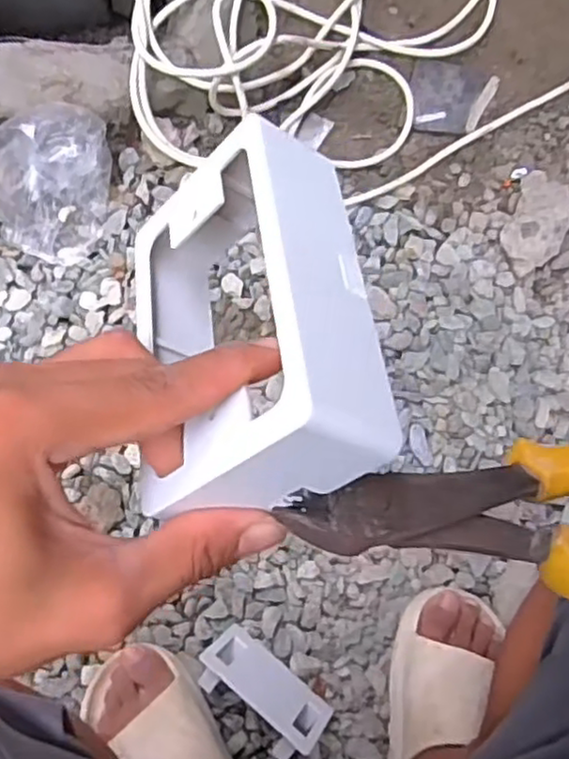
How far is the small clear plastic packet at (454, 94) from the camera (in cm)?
83.3
